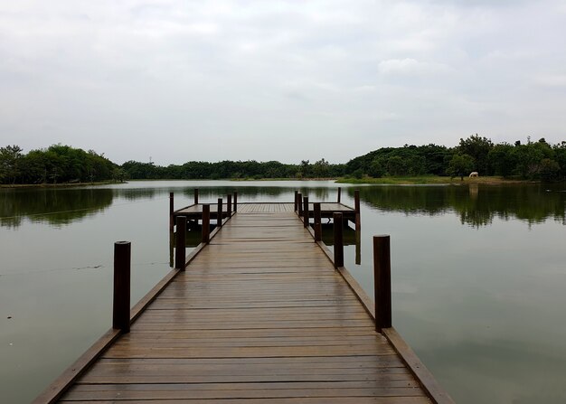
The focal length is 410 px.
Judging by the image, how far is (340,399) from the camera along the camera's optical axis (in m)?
2.53

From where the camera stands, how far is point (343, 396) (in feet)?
8.38

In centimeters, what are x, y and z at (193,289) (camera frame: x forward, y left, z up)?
(515, 112, -109)

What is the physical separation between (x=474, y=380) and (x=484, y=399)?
332 mm

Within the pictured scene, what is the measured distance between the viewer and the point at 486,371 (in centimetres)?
421

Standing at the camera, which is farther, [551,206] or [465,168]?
[465,168]

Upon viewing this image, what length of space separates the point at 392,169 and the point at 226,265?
6655 centimetres

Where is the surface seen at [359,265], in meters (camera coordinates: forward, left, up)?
(9.80, -1.81, -1.50)

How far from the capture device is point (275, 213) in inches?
609

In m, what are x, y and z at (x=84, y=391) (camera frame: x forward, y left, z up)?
(2.61, 1.25, -1.20)

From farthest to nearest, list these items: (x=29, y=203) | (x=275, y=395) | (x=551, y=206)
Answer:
(x=29, y=203), (x=551, y=206), (x=275, y=395)

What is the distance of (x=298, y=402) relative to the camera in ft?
8.18

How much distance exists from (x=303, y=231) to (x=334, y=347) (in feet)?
23.7

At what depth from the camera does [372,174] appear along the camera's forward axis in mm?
74188

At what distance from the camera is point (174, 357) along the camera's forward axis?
313 cm

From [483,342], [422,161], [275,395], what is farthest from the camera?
[422,161]

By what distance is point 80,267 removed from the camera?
935 cm

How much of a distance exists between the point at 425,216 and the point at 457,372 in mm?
14592

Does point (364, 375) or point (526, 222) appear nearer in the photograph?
point (364, 375)

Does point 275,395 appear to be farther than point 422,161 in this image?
No

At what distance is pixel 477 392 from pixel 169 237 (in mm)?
11419

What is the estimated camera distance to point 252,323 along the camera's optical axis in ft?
12.9

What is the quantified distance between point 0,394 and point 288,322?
2744 millimetres
